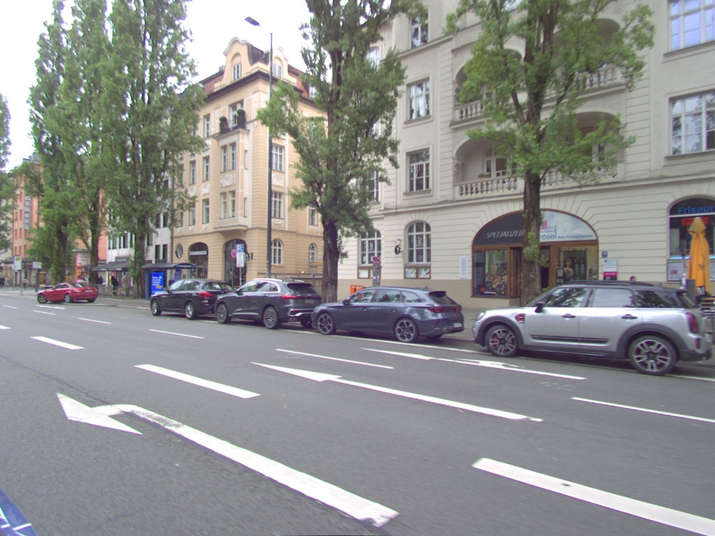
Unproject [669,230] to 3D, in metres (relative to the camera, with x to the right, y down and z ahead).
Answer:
(12.18, -1.44, 17.97)

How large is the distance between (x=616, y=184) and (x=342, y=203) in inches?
447

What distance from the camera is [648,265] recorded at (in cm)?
1823

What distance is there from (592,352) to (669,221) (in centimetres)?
1287

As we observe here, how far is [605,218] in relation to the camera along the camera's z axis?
19.2 meters

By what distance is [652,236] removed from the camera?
1819cm

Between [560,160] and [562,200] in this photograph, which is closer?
[560,160]

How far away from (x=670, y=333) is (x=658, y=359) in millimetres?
509

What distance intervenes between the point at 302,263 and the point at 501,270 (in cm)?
2186

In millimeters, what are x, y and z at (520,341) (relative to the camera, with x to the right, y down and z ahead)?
(3365, 1482, 9366)

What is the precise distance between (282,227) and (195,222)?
45.3 feet

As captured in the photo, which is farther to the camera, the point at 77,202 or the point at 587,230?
the point at 77,202

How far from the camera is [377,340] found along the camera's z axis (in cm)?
1191

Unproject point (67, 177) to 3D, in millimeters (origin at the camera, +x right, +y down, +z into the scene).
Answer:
(-25064, -7629, 37537)

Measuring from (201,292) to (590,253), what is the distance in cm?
1716

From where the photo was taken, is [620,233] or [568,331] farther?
[620,233]

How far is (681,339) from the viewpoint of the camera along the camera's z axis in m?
7.60

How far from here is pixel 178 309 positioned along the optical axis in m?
18.3

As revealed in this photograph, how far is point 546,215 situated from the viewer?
15.0 metres

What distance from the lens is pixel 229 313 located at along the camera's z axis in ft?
51.8

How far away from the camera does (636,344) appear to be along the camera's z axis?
26.5 ft

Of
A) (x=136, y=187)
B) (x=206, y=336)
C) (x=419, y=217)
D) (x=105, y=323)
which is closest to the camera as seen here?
(x=206, y=336)

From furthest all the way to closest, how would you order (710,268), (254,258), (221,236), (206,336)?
(221,236), (254,258), (710,268), (206,336)
